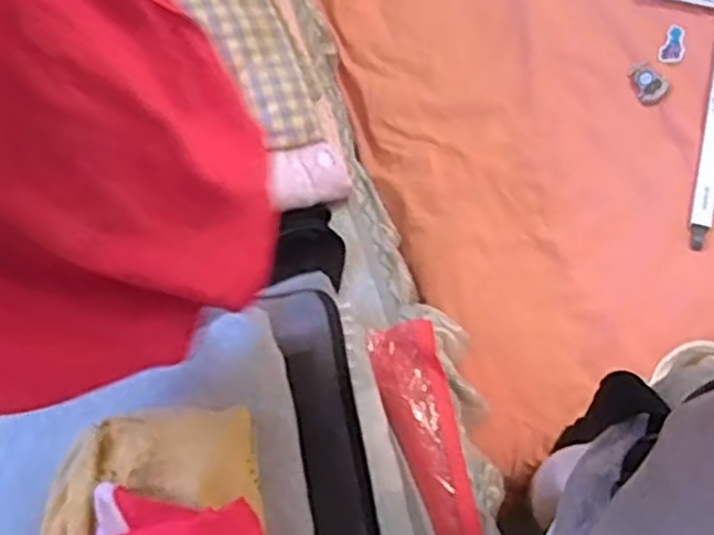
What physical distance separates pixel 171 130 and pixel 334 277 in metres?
0.340

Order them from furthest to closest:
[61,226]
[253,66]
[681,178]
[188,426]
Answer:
1. [681,178]
2. [253,66]
3. [188,426]
4. [61,226]

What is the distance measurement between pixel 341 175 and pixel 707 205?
1.524ft

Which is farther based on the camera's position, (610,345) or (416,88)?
(416,88)

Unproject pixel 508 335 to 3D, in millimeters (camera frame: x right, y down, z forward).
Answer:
(179, 79, 880)

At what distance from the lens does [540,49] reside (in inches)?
42.08

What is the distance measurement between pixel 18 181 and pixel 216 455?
0.816 ft

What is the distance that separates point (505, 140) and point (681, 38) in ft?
1.019

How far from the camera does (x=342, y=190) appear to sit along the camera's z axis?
2.547ft

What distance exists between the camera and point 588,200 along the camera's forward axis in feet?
3.066

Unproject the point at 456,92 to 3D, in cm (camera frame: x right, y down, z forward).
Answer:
(13.9, -24.0, 102.8)

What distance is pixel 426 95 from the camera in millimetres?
1018

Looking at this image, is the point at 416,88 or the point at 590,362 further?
the point at 416,88

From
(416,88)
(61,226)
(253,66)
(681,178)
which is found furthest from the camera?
(416,88)

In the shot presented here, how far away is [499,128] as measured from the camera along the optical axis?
997 millimetres

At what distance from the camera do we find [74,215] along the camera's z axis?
0.418 meters

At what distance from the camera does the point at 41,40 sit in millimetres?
349

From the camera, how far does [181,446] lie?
559 millimetres

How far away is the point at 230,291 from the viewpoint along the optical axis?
53.3 centimetres

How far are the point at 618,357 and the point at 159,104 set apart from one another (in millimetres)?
613

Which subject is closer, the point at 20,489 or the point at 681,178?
the point at 20,489

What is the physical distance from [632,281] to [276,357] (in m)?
0.488

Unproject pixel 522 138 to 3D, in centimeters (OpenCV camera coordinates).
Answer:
(22.2, -17.2, 98.7)
